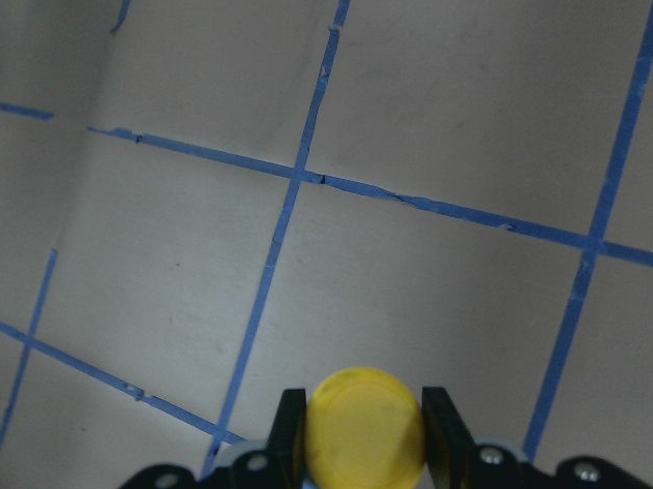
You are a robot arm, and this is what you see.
depth of the spot at (462, 70): 0.38 m
depth order the spot at (293, 406) vs the spot at (251, 157) - farther: the spot at (251, 157)
the spot at (402, 317) depth value: 0.38 m
camera-to-spot at (293, 12) distance: 0.44 m
viewer distance to the spot at (140, 179): 0.48 m
